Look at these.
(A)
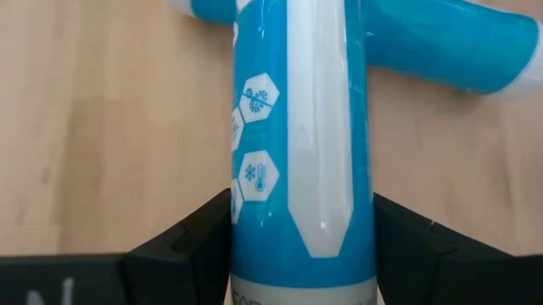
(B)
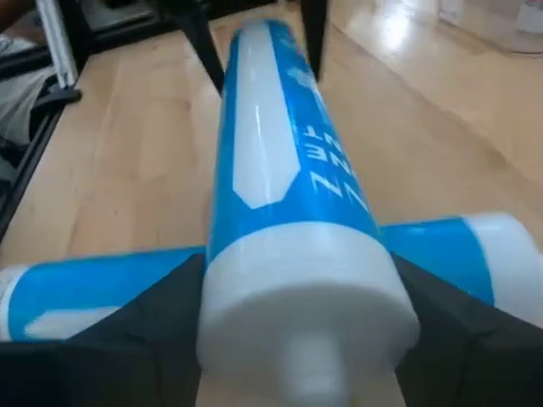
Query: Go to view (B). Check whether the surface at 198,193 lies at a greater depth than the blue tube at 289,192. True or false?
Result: true
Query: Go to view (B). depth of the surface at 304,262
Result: Roughly 6.9cm.
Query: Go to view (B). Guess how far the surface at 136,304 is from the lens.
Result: Maybe 7.0cm.
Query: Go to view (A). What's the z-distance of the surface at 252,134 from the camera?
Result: The depth is 8.0cm.
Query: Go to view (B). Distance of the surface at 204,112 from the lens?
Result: It's about 34.2cm away.
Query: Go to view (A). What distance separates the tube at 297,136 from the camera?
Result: Roughly 7.5cm.
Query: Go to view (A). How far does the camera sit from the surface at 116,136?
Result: The surface at 116,136 sits about 16.2cm away.
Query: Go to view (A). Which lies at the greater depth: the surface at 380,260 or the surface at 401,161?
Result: The surface at 401,161.
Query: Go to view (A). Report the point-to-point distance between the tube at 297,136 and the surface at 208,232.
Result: About 3.4cm, straight-line.
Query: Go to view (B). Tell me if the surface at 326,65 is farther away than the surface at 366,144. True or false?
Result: true
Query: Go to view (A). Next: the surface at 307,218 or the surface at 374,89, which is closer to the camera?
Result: The surface at 307,218 sits closer.
